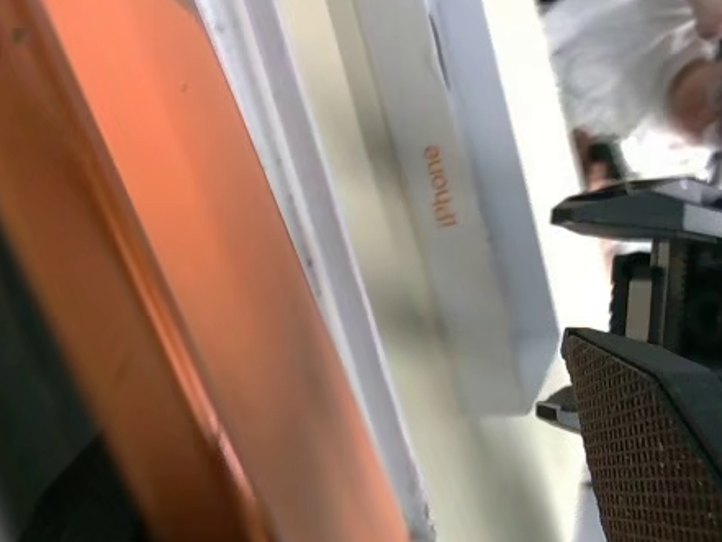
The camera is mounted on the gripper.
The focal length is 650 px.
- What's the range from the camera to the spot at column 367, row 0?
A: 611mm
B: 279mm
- B
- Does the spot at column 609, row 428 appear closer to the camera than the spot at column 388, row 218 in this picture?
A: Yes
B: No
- A
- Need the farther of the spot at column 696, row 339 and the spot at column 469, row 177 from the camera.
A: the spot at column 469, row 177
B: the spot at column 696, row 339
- A
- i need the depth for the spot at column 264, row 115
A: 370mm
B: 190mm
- B
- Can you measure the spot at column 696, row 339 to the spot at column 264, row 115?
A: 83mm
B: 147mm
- B
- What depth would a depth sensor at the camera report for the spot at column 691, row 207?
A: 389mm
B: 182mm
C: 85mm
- B
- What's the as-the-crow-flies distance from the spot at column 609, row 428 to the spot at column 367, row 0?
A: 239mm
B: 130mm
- A
